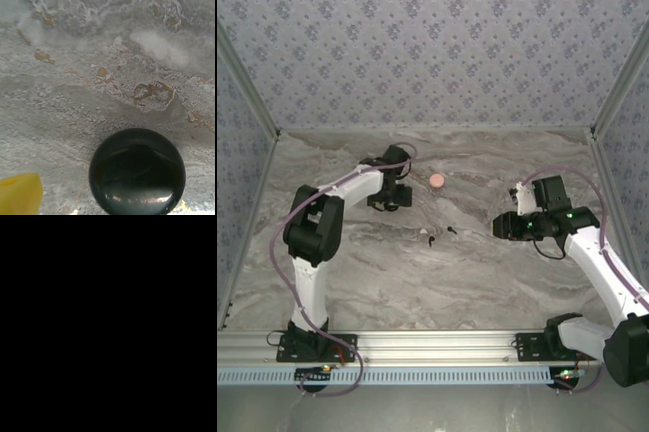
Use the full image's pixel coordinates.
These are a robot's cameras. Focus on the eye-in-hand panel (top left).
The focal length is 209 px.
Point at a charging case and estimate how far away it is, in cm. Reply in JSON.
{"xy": [136, 176], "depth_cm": 9.9}
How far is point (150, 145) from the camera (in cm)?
10.1
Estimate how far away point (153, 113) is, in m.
0.12
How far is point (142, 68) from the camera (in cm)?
11.4
